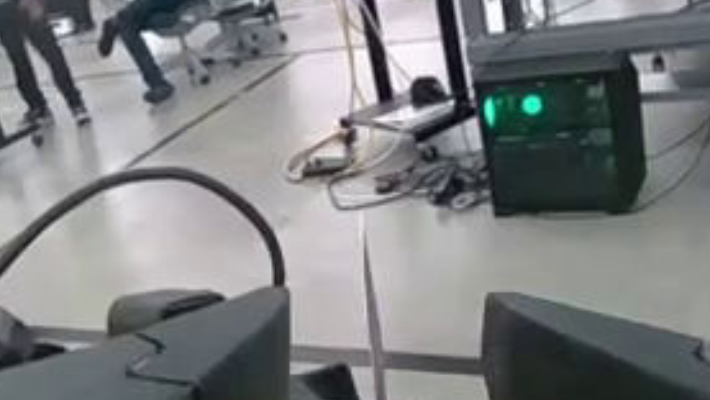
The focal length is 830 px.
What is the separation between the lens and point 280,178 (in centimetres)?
361.2

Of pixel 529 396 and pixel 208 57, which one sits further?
pixel 208 57

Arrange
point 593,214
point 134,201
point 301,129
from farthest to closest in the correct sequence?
point 301,129 → point 134,201 → point 593,214

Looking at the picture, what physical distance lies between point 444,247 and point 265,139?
1.570 meters

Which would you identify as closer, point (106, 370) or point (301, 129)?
point (106, 370)

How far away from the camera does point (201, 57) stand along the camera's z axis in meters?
5.545

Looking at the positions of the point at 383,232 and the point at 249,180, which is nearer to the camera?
the point at 383,232

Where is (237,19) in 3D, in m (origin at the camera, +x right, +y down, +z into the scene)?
(-0.777, -1.182, 5.439)

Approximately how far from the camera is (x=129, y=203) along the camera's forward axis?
3.688m

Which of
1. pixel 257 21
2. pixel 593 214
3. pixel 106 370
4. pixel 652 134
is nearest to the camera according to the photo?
pixel 106 370

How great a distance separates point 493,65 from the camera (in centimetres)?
286.9

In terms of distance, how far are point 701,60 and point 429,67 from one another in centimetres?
115.7

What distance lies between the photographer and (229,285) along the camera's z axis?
2.787 m

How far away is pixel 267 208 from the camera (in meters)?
3.350

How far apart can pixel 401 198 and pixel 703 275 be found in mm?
1187

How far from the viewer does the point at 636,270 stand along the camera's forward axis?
2.447m

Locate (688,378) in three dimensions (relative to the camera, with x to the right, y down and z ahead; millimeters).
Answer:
(25, 13, 65)

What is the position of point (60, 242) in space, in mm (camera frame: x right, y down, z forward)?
(-1224, 174, 3420)

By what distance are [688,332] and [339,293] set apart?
3.327 feet

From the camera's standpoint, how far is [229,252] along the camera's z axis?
3.042 metres

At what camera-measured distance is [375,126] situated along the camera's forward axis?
11.865 ft

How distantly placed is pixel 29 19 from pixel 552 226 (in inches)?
123.44

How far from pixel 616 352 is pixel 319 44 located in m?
5.434
